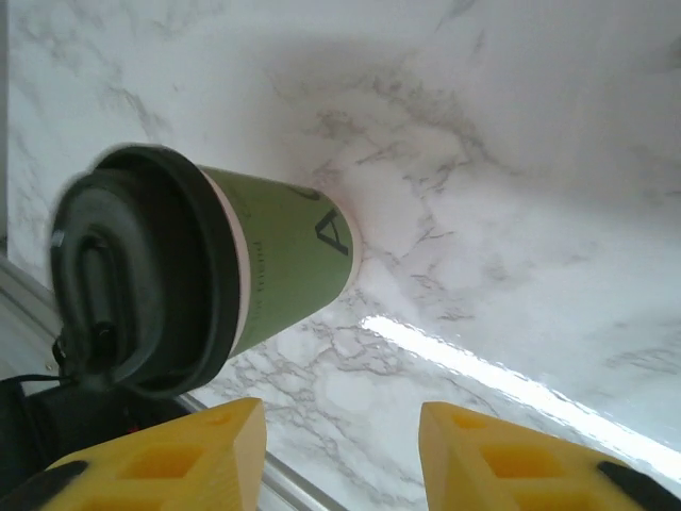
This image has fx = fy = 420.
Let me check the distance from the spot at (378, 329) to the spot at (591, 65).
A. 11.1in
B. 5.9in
B
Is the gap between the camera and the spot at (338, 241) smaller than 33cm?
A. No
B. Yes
B
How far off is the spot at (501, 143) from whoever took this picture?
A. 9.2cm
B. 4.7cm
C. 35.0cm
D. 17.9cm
D
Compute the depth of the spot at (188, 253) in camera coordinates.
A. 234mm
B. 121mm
B
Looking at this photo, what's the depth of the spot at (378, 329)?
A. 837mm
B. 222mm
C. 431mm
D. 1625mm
B
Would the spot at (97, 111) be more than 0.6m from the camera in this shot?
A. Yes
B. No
B
